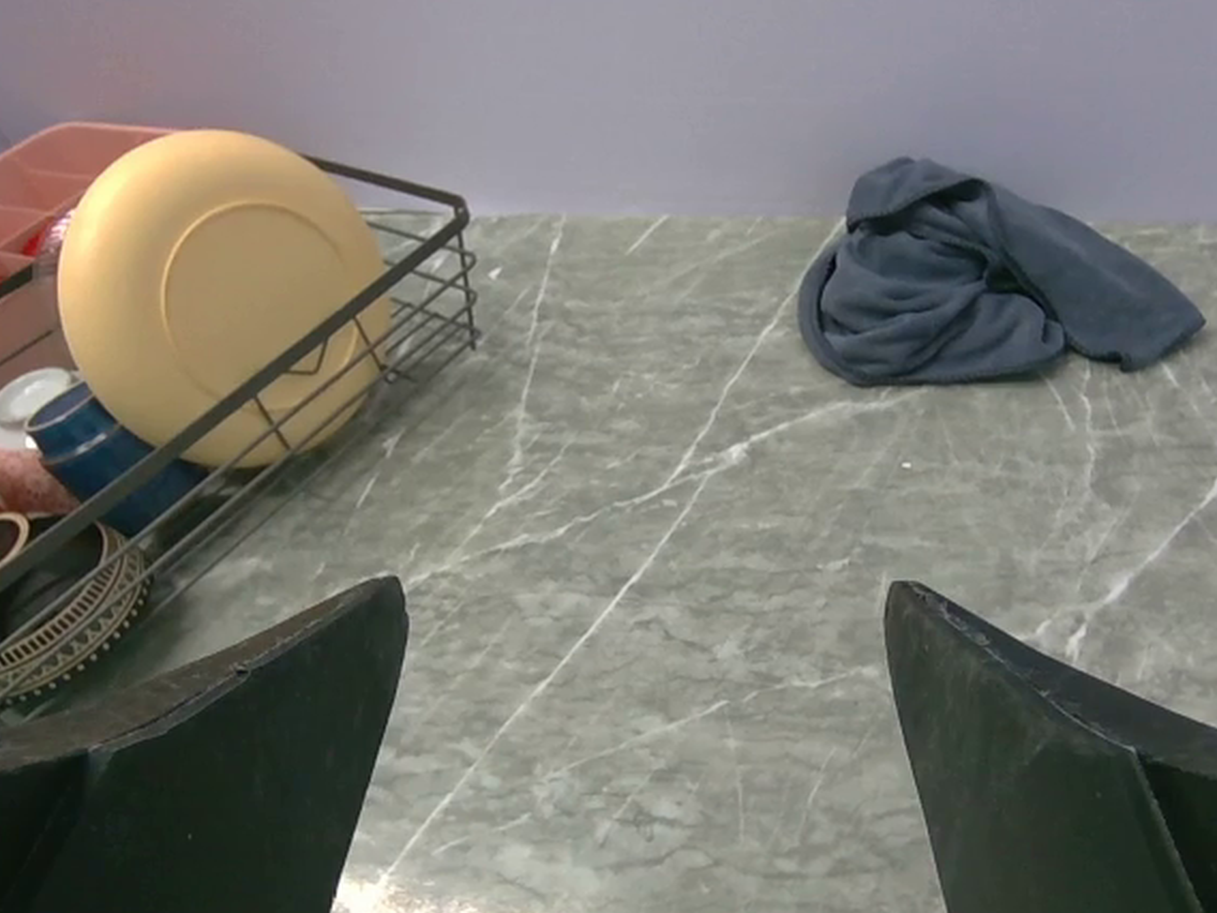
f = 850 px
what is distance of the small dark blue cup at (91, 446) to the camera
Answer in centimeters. around 45 centimeters
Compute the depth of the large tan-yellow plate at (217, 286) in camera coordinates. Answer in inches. around 18 inches
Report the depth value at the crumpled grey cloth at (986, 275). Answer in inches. around 21 inches
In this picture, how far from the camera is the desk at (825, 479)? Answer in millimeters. around 498 millimeters
